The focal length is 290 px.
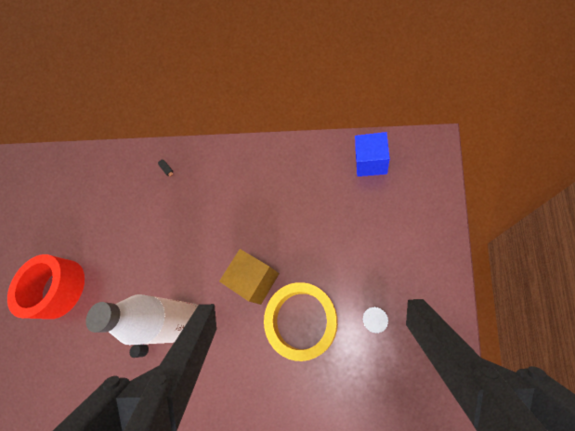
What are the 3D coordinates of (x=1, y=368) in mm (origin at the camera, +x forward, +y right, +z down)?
(515, -499, 266)

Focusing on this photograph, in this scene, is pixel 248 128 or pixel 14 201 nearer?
pixel 14 201

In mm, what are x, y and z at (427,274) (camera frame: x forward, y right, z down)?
(409, 196, 82)

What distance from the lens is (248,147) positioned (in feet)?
1.85

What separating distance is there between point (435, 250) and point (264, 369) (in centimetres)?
29.6

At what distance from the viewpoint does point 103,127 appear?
178.0 cm

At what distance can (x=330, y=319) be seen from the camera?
1.298ft

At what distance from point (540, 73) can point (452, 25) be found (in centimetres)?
46.9

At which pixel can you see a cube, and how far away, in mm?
(372, 154), 443 mm

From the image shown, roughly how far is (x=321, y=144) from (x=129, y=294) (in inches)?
16.81

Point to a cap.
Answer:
[375, 319]

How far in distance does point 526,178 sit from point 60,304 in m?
1.45

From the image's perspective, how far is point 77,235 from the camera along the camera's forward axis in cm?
58.4

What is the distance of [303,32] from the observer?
1672 millimetres

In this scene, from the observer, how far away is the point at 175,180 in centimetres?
57.6

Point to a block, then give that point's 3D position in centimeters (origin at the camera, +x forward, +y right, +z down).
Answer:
(249, 278), at (41.1, -5.3, 8.8)

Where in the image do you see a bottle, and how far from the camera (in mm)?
[141,319], 336 mm

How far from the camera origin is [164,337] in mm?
377

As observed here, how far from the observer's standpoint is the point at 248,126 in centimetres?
151.6

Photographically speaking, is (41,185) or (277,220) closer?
(277,220)

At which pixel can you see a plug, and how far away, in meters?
(165, 167), 0.585 meters

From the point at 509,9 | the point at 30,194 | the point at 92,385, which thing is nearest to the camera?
the point at 92,385
